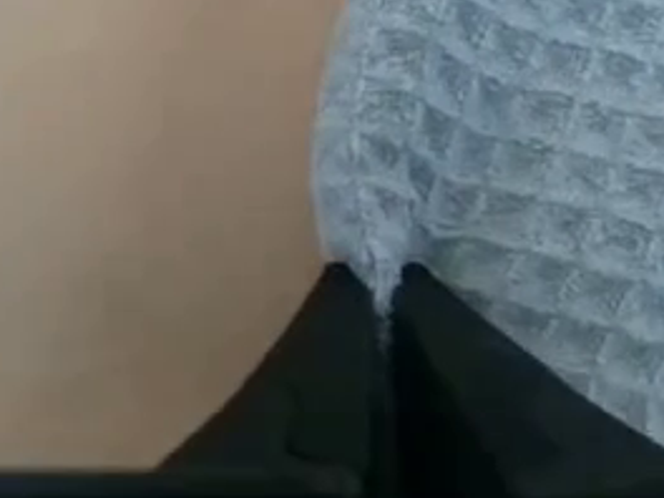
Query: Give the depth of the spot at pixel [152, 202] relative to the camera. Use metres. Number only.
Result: 0.110
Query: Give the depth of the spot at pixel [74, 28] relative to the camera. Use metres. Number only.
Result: 0.109
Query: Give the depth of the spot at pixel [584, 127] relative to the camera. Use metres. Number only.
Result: 0.107
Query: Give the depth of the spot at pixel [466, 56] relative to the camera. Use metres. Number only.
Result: 0.104
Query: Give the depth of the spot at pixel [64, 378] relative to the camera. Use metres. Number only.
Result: 0.111
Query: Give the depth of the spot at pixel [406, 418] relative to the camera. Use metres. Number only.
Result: 0.088
